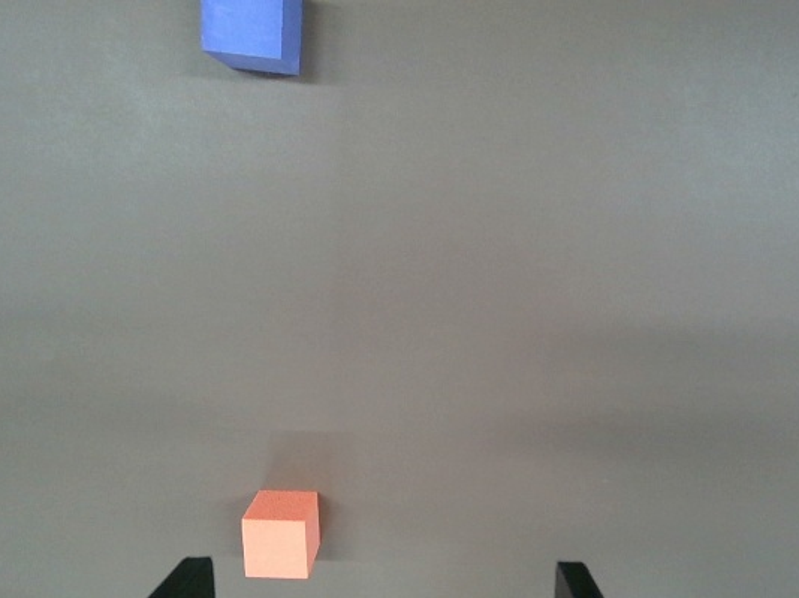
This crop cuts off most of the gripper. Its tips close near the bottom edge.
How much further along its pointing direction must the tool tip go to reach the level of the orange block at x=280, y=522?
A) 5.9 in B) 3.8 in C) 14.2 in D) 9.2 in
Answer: C) 14.2 in
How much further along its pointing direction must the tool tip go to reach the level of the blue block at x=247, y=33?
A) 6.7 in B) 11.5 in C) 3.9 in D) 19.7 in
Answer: B) 11.5 in
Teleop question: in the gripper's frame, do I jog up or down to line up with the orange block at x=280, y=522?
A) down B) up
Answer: A) down
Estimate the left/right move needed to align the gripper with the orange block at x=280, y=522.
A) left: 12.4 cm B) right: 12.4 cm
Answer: A) left: 12.4 cm
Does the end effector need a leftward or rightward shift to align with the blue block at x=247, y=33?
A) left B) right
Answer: A) left
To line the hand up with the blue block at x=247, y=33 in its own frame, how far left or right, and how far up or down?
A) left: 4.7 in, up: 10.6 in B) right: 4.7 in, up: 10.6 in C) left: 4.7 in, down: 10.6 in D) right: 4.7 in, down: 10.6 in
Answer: A) left: 4.7 in, up: 10.6 in
